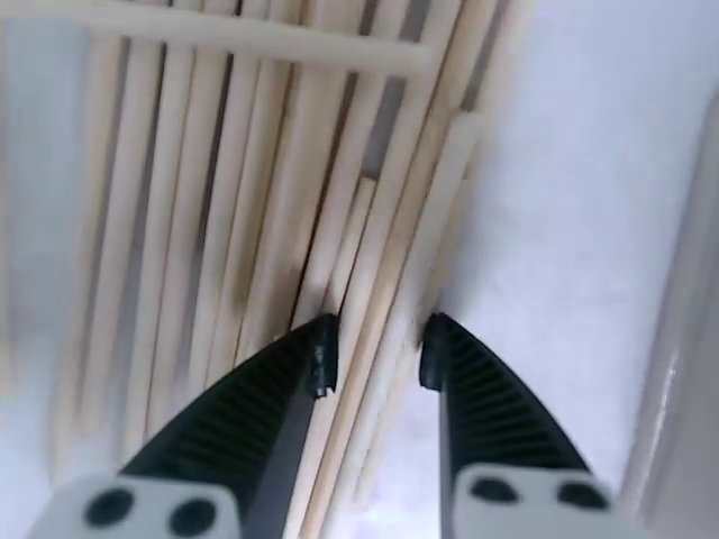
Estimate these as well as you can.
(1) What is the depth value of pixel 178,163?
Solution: Pixel 178,163 sits about 10.5 cm away.
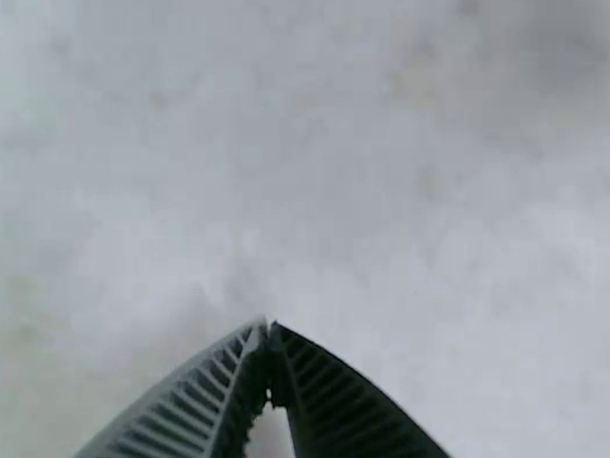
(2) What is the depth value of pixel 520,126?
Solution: Pixel 520,126 sits about 13.7 cm away.
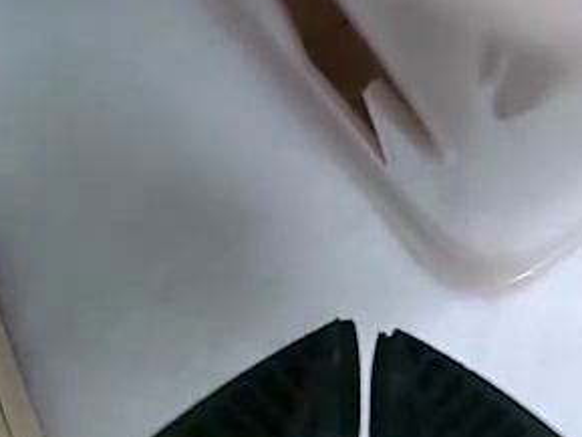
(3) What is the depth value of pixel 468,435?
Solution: Pixel 468,435 sits about 11.0 cm away.
